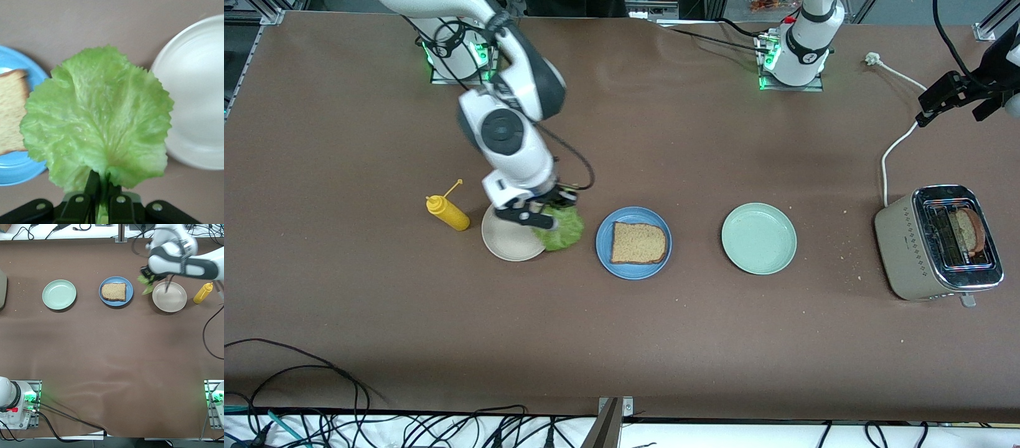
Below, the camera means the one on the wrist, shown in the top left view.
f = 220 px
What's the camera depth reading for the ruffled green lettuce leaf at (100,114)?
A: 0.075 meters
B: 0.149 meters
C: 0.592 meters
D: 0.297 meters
B: 0.149 meters
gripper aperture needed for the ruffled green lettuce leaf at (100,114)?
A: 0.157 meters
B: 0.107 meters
B: 0.107 meters
